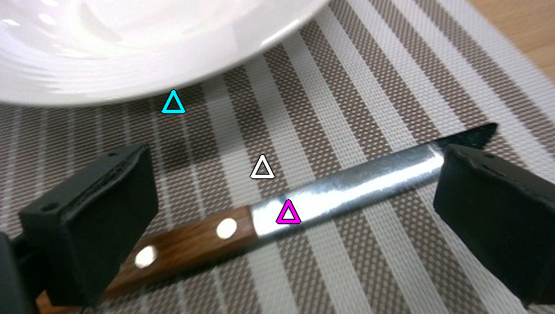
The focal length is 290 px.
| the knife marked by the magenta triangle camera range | 10.5 centimetres |
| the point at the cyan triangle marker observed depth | 13.5 centimetres |
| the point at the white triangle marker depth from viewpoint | 11.6 centimetres |
